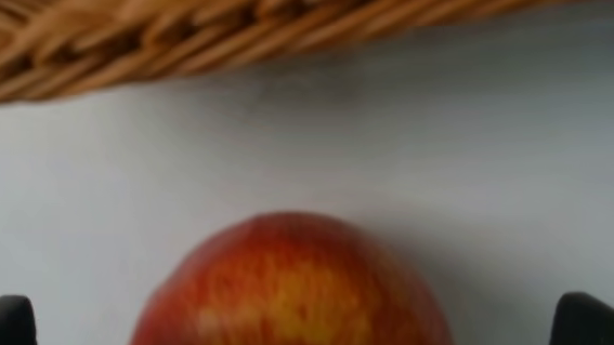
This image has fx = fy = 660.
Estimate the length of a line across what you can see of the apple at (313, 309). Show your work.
Actual size ≈ 6.5 cm
Endpoints: (144, 309), (439, 309)
Size in pixels = 439 - 144 = 295 px
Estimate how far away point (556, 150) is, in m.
0.199
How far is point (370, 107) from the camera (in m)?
0.204
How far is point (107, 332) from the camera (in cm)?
22.7
